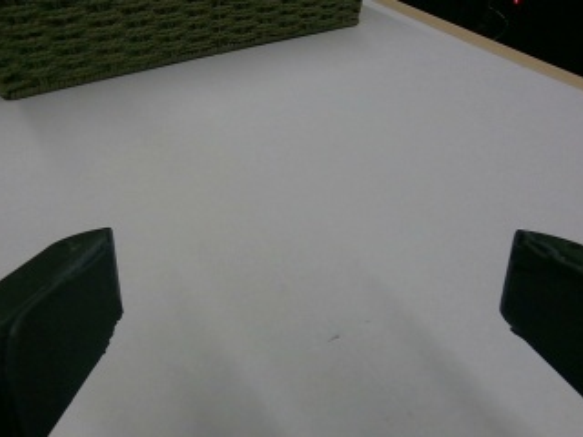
Q1. Estimate the distance between the camera and the basket located at <164, 35>.
A1. 14 inches

Q2. How far is the spot at <332, 130> from me, looking through this camera?
A2. 12 inches

Q3. Need to know if the spot at <113, 181> is further from the camera than the spot at <64, 328>. Yes or no?
A3. yes

Q4. Let me know whether the spot at <173, 122> is farther from the camera than 5.2 inches. Yes or no?
A4. yes

Q5. What's the as-the-crow-flies distance from the basket located at <164, 35> to the spot at <122, 186>?
A5. 7 inches

Q6. How far off is the spot at <245, 71> from whoever took this picture?
A6. 14 inches

Q7. Please report the distance between the lens and the spot at <465, 188>.
A7. 10 inches

